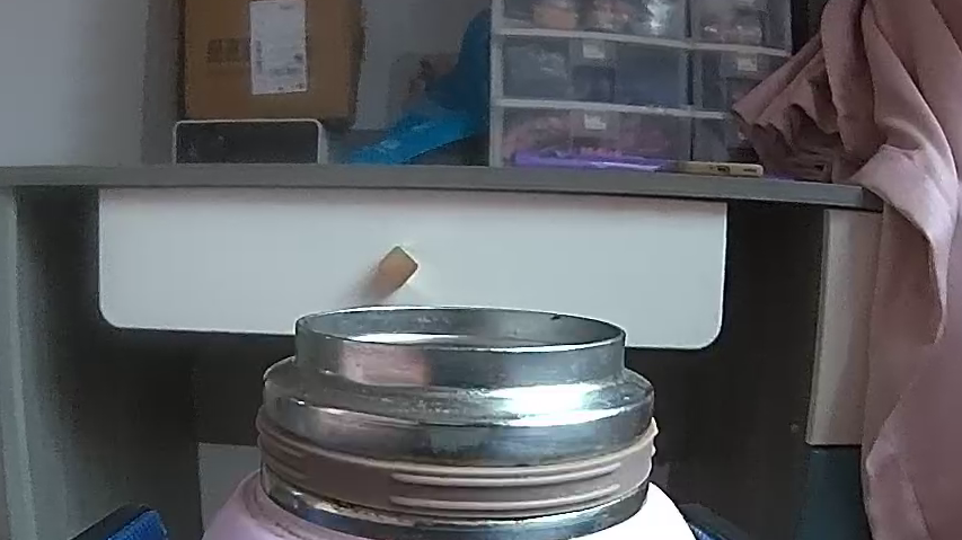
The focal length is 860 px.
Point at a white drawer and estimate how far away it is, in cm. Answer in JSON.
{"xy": [183, 259], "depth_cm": 77.7}
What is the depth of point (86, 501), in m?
0.969
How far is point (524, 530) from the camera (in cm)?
10.2
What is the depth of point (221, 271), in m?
0.775
